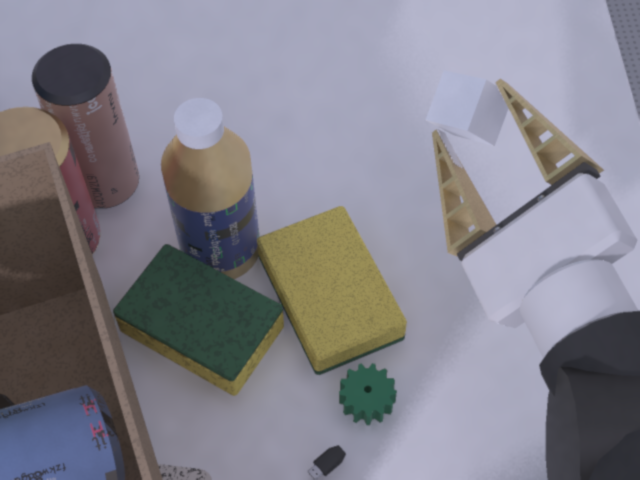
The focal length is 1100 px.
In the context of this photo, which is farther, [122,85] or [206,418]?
[122,85]

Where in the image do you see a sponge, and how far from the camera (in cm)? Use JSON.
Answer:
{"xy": [331, 290], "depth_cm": 76.7}

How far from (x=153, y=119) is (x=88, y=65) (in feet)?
0.482

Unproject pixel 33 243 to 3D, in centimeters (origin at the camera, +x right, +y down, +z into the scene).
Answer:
(-18.9, 0.2, 72.7)

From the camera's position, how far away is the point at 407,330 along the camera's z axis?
2.558 feet

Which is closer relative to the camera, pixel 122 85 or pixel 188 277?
pixel 188 277

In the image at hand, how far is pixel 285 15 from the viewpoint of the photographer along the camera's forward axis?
0.934 m

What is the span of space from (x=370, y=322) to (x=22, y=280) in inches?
9.49

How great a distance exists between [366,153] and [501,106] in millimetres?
161

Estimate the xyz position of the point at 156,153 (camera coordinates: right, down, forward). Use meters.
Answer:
(-0.128, -0.068, 0.862)

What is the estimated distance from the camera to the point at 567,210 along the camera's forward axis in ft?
2.128

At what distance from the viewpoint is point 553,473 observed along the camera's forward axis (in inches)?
24.53

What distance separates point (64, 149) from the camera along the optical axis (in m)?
0.717

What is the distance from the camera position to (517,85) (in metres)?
0.893

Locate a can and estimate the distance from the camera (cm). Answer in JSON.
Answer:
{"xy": [89, 119], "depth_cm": 74.0}

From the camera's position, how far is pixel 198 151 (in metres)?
0.690

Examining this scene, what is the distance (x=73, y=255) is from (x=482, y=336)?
0.290m

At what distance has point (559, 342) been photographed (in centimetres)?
61.2

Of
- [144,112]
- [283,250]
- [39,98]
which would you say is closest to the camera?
[39,98]
